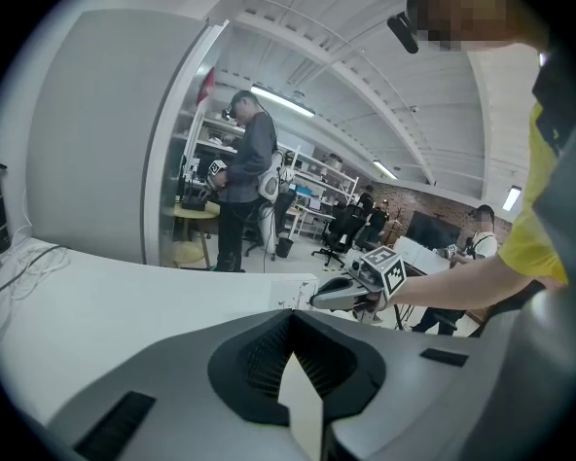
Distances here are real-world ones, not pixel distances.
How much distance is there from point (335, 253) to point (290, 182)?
5.666ft

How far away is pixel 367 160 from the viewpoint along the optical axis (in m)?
3.990

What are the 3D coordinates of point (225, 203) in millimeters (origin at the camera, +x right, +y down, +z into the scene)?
(-410, -176, 920)

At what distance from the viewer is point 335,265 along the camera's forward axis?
105.75 inches

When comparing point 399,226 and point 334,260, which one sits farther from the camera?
point 399,226

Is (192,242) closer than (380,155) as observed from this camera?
Yes

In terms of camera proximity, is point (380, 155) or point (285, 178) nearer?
point (285, 178)

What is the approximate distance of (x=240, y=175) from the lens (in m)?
0.830

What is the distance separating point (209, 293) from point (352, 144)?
14.416 ft

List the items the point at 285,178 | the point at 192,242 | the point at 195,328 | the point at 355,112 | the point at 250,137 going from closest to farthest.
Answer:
the point at 195,328 → the point at 250,137 → the point at 192,242 → the point at 285,178 → the point at 355,112

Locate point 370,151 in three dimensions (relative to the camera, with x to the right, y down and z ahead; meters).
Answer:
(2.337, -2.308, 3.602)

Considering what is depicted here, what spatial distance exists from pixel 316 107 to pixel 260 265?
129.47 inches

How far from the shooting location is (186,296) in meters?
0.287

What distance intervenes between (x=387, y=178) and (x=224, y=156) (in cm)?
480.4

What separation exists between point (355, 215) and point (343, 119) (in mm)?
2171

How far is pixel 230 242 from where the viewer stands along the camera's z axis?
40.62 inches

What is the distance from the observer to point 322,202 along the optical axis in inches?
142.93

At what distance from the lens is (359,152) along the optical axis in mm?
3583

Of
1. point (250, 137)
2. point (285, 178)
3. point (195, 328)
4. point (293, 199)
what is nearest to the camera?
point (195, 328)

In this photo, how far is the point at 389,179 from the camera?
4.089 metres

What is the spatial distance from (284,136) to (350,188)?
227.3 cm

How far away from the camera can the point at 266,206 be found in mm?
1028

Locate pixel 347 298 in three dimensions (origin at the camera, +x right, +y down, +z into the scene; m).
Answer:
(0.106, 0.121, 0.235)
